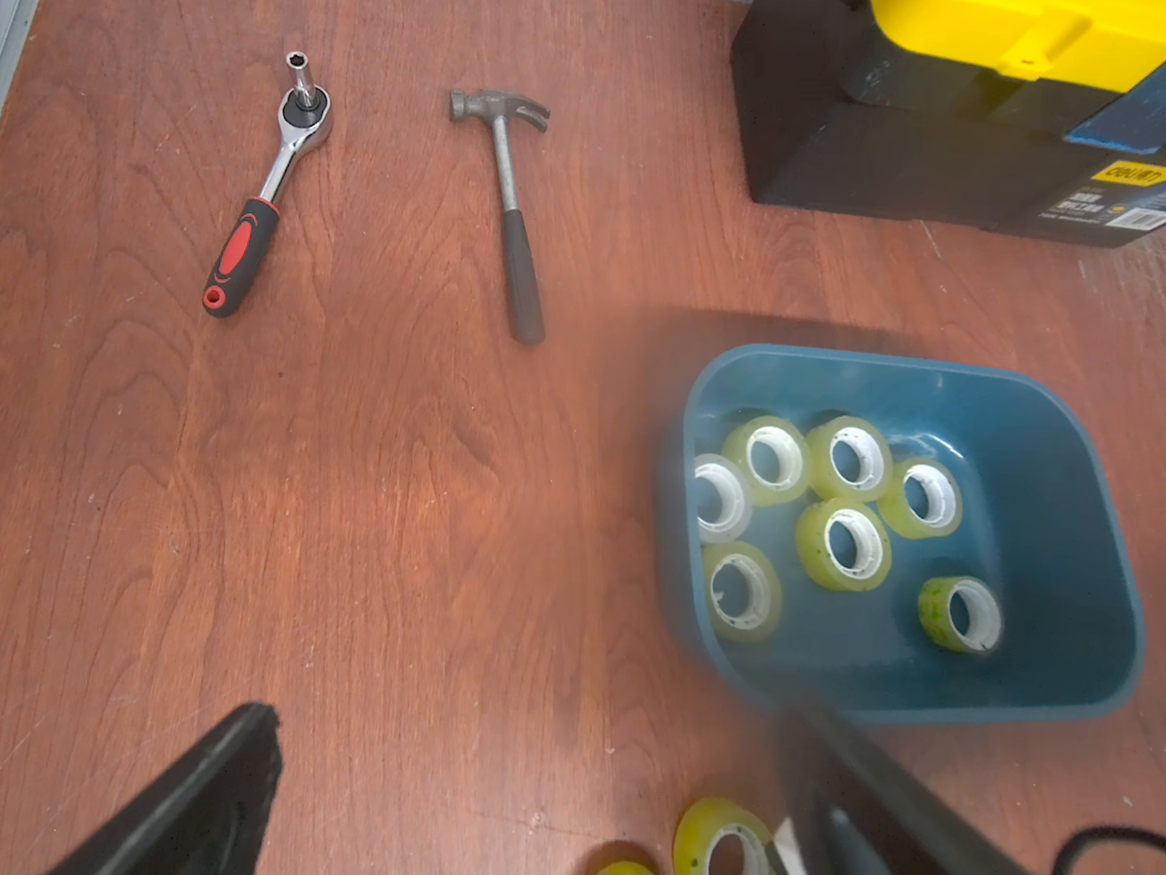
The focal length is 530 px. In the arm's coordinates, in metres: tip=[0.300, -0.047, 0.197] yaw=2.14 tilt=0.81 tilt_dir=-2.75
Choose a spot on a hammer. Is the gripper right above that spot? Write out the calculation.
Hammer: at (511, 214)
Going straight down, the gripper lands at: (466, 641)
Gap right in the image ≈ 0.019 m
Gap up in the image ≈ 0.234 m
Image right, in the arm's axes = (cos(yaw), sin(yaw)) = (cos(2.14), sin(2.14)) = (-0.539, 0.842)
Image up, in the arm's axes = (-sin(yaw), cos(yaw)) = (-0.842, -0.539)
Move = gap right × image right + gap up × image up = 0.019 × (-0.539, 0.842) + 0.234 × (-0.842, -0.539) = (-0.207, -0.110) m
New position = tip + move = (0.300, -0.047) + (-0.207, -0.110) = (0.093, -0.157) m
Length of the move = √((-0.207)² + (-0.110)²) = 0.234 m
Lined up (within 0.02 m)? 0.234 ≥ 0.02, so no
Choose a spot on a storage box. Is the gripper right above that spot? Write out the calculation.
Storage box: at (1066, 502)
Going straight down, the gripper lands at: (466, 641)
Gap right in the image ≈ 0.334 m
Gap up in the image ≈ 0.067 m
Image right, in the arm's axes = (cos(yaw), sin(yaw)) = (cos(2.14), sin(2.14)) = (-0.539, 0.842)
Image up, in the arm's axes = (-sin(yaw), cos(yaw)) = (-0.842, -0.539)
Move = gap right × image right + gap up × image up = 0.334 × (-0.539, 0.842) + 0.067 × (-0.842, -0.539) = (-0.236, 0.245) m
New position = tip + move = (0.300, -0.047) + (-0.236, 0.245) = (0.064, 0.198) m
Length of the move = √((-0.236)² + 0.245²) = 0.340 m
Lined up (within 0.02 m)? 0.340 ≥ 0.02, so no
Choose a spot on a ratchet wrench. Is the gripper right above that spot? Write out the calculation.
Ratchet wrench: at (269, 189)
Going straight down, the gripper lands at: (466, 641)
Gap right in the image ≈ -0.123 m
Gap up in the image ≈ 0.231 m
Image right, in the arm's axes = (cos(yaw), sin(yaw)) = (cos(2.14), sin(2.14)) = (-0.539, 0.842)
Image up, in the arm's axes = (-sin(yaw), cos(yaw)) = (-0.842, -0.539)
Move = gap right × image right + gap up × image up = -0.123 × (-0.539, 0.842) + 0.231 × (-0.842, -0.539) = (-0.128, -0.228) m
New position = tip + move = (0.300, -0.047) + (-0.128, -0.228) = (0.172, -0.275) m
Length of the move = √((-0.128)² + (-0.228)²) = 0.261 m
Lined up (within 0.02 m)? 0.261 ≥ 0.02, so no
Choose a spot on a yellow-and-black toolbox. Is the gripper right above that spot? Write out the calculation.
Yellow-and-black toolbox: at (1017, 89)
Going straight down, the gripper lands at: (466, 641)
Gap right in the image ≈ 0.264 m
Gap up in the image ≈ 0.250 m
Image right, in the arm's axes = (cos(yaw), sin(yaw)) = (cos(2.14), sin(2.14)) = (-0.539, 0.842)
Image up, in the arm's axes = (-sin(yaw), cos(yaw)) = (-0.842, -0.539)
Move = gap right × image right + gap up × image up = 0.264 × (-0.539, 0.842) + 0.250 × (-0.842, -0.539) = (-0.353, 0.088) m
New position = tip + move = (0.300, -0.047) + (-0.353, 0.088) = (-0.053, 0.041) m
Length of the move = √((-0.353)² + 0.088²) = 0.364 m
Lined up (within 0.02 m)? 0.364 ≥ 0.02, so no
